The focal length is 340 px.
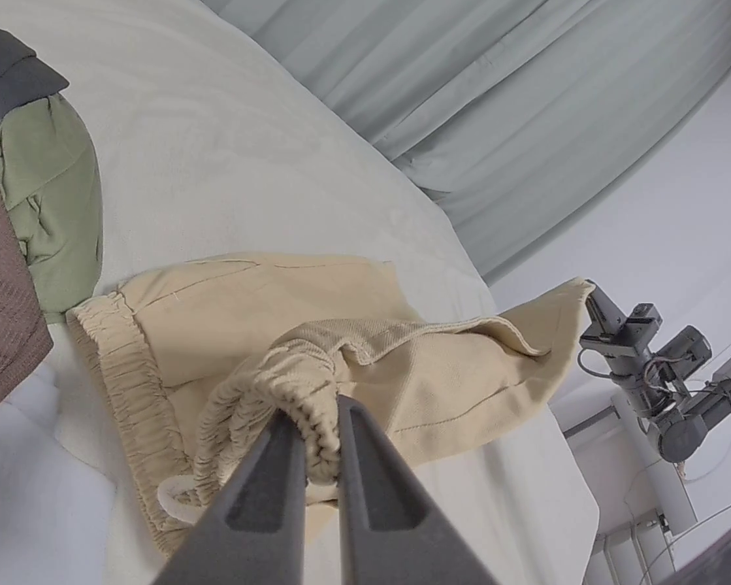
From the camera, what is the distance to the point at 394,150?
52.13 inches

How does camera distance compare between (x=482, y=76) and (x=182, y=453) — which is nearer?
(x=182, y=453)

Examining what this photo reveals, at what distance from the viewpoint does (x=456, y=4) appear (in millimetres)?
887

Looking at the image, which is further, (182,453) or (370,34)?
(370,34)

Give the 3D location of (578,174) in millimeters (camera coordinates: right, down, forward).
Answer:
(1239, -613, 1719)

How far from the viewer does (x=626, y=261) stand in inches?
70.95

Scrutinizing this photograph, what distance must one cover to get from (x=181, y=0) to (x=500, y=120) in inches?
50.66

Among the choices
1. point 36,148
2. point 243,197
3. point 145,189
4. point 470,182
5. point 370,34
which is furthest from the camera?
point 470,182

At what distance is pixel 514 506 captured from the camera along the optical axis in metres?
0.468

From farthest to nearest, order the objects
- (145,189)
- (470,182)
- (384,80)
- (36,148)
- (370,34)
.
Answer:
1. (470,182)
2. (384,80)
3. (370,34)
4. (145,189)
5. (36,148)

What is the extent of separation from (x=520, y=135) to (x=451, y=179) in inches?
15.34

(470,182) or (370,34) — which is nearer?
(370,34)

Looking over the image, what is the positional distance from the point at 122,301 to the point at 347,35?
1.120m

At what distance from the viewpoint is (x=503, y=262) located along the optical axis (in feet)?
7.169

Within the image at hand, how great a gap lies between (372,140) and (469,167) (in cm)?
50.4

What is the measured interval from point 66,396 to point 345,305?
0.273m

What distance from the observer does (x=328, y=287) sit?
14.52 inches

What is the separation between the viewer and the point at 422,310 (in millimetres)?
600

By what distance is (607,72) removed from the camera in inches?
47.29

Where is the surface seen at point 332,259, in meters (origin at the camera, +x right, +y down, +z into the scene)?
(-0.041, -0.040, 0.415)

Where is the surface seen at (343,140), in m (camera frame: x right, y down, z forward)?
(-0.057, -0.432, 0.907)

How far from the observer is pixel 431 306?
65.1 centimetres

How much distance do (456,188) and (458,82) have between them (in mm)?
542
